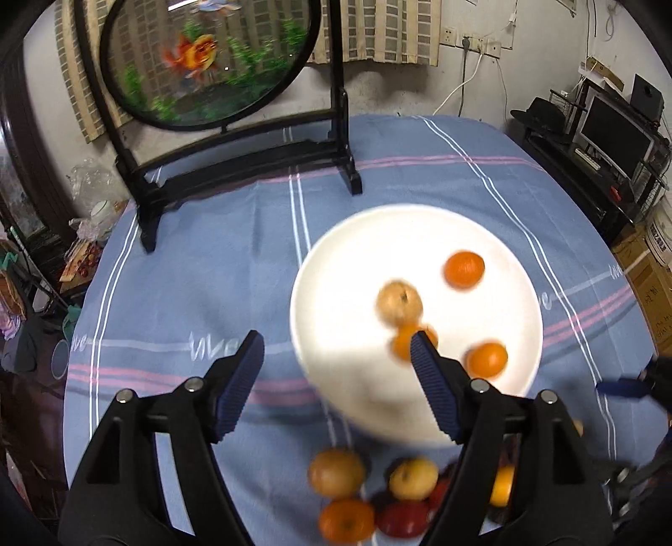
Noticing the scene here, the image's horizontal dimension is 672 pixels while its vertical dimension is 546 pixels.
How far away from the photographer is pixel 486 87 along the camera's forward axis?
0.81 metres

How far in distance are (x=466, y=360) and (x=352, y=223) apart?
0.19 metres

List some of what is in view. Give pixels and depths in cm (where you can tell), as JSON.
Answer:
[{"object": "white plate", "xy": [344, 269], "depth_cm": 27.1}, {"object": "black stand", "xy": [252, 159], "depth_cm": 35.9}, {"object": "brown pear-like fruit", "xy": [399, 303], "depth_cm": 22.1}, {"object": "monitor", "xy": [613, 134]}]

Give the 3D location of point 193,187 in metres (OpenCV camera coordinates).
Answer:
(-0.229, -0.127, 0.357)

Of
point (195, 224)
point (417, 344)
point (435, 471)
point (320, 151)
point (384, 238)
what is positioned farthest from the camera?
point (320, 151)

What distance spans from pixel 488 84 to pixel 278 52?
1.10 metres

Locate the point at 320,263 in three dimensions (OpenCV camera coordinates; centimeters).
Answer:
(-1.5, -0.3, 26.0)

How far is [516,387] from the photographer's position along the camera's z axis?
0.17 meters

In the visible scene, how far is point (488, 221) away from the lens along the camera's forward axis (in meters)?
0.31

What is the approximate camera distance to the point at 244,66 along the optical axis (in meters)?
0.24

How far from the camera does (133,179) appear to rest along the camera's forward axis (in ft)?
0.95

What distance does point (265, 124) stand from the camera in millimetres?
317

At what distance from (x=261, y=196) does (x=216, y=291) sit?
169mm

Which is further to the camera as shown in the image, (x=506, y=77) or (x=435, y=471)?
(x=506, y=77)

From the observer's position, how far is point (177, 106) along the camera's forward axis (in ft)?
0.81

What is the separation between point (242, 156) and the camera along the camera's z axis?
1.154 ft

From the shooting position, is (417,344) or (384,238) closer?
(417,344)

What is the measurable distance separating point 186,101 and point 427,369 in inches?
15.21
